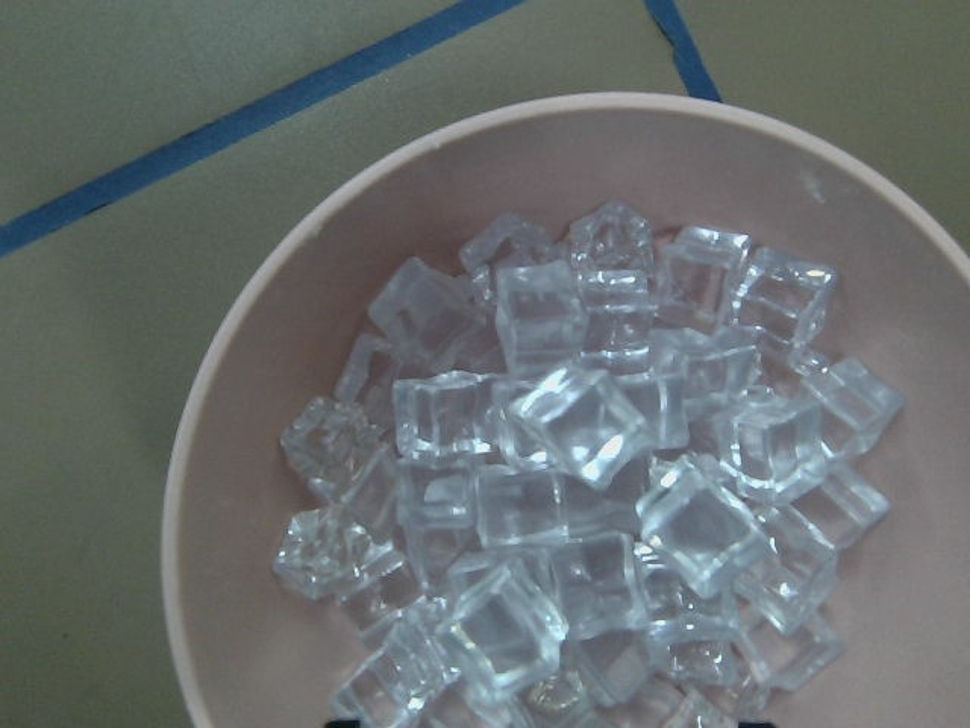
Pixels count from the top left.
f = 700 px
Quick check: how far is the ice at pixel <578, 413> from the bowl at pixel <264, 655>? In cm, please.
10.0
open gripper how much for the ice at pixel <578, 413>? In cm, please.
2.8
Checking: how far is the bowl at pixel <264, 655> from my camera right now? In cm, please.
17.6
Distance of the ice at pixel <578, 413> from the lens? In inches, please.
6.5
